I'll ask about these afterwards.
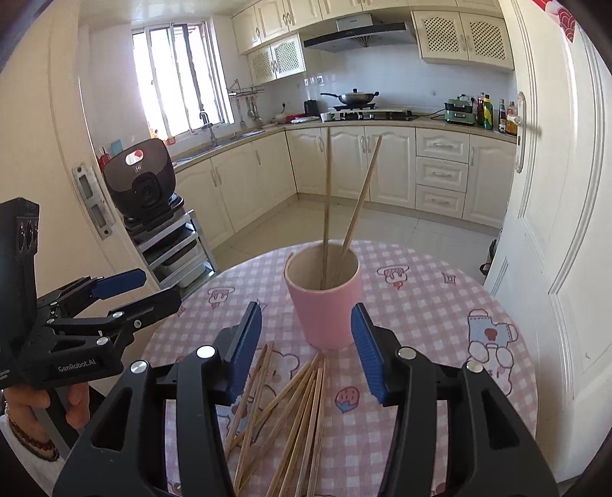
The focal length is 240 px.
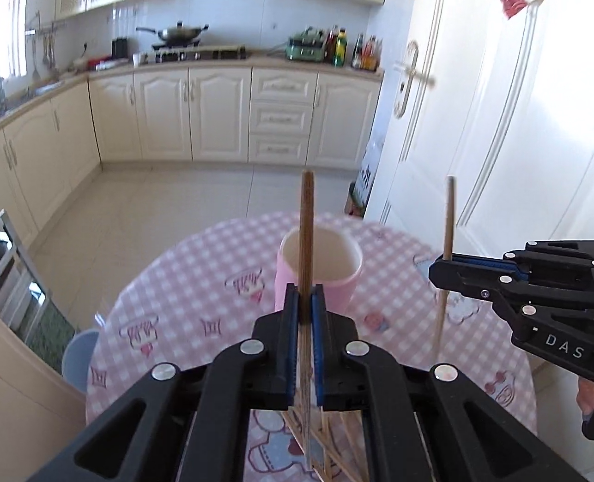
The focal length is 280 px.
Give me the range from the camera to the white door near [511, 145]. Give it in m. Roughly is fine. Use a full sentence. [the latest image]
The range from the camera to the white door near [511, 145] is 0.4 m.

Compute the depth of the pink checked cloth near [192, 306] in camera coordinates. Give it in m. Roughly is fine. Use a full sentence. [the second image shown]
The camera is separated from the pink checked cloth near [192, 306] by 0.3 m.

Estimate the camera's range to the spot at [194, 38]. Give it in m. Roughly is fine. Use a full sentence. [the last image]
The camera's distance to the spot at [194, 38] comes out to 1.6 m.

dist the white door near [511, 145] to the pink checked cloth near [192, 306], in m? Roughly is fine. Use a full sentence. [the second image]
The 3D distance between the white door near [511, 145] and the pink checked cloth near [192, 306] comes to 0.6 m.

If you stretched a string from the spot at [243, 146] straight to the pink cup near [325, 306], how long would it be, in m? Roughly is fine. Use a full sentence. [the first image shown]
The estimated distance from the pink cup near [325, 306] to the spot at [243, 146] is 1.8 m.

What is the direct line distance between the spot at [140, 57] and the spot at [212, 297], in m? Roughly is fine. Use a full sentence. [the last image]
Measured in 3D, the distance from the spot at [140, 57] to the spot at [212, 297] is 2.0 m.

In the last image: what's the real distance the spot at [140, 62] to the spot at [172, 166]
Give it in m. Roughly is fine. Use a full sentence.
The 3D distance between the spot at [140, 62] and the spot at [172, 166] comes to 0.8 m.

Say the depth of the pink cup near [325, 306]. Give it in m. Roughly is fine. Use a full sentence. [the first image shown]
The range from the camera to the pink cup near [325, 306] is 0.2 m.

